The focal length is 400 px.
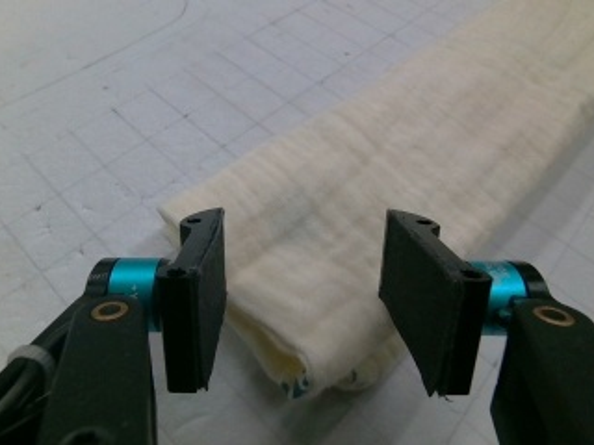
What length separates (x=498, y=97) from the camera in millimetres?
193

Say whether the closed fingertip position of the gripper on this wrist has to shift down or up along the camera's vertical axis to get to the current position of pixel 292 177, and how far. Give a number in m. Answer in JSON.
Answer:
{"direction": "up", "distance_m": 0.023}

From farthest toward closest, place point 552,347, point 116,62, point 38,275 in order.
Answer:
point 116,62, point 38,275, point 552,347

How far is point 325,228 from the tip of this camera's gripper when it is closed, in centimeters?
1.6

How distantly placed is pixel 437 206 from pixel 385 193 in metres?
0.017

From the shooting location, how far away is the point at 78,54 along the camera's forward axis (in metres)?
0.180

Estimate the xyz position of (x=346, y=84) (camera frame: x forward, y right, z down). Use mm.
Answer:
(190, 23, -64)

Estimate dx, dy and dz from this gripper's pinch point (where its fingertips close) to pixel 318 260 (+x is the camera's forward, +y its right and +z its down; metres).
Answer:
(0.003, 0.005, 0.003)

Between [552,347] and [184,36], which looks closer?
[552,347]

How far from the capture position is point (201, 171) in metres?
0.151

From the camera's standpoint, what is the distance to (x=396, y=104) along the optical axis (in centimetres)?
16.8

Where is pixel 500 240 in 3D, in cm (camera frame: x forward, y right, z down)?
(15.0, 7.2, 0.6)

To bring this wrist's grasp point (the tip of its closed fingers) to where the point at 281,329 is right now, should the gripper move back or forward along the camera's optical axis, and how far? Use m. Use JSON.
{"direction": "back", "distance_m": 0.019}

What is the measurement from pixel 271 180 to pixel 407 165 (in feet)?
0.167

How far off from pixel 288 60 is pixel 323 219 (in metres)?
0.102

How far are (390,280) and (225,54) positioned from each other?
145 mm

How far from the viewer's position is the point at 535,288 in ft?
0.260

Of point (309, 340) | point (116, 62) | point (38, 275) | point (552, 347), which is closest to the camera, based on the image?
point (552, 347)

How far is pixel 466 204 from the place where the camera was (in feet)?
0.455

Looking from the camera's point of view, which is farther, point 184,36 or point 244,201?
point 184,36

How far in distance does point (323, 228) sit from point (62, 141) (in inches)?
4.27

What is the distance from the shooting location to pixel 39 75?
0.170 metres

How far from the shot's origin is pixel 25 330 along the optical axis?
11.1cm

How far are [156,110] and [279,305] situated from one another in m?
0.109

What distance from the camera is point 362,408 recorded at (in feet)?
0.371

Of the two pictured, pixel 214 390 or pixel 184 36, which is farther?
pixel 184 36

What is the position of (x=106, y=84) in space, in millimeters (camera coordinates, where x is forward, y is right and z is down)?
(171, -84, -61)
